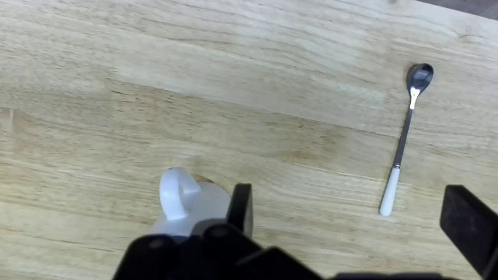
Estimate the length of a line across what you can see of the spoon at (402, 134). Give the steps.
Real size ≈ 16.9 cm
Opposite edges: (379, 209), (424, 63)
Size in the image = sqrt((424 - 379)^2 + (209 - 63)^2) = 153 px
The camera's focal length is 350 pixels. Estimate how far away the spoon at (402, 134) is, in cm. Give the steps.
Distance = focal length * real size / size in the image = 350 * 16.9 / 153 = 38.7 cm
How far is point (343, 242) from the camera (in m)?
0.434
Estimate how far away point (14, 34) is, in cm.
34.8
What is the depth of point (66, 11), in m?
0.344
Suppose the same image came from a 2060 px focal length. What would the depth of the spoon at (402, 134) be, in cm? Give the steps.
Distance = focal length * real size / size in the image = 2060 * 16.9 / 153 = 227.5 cm
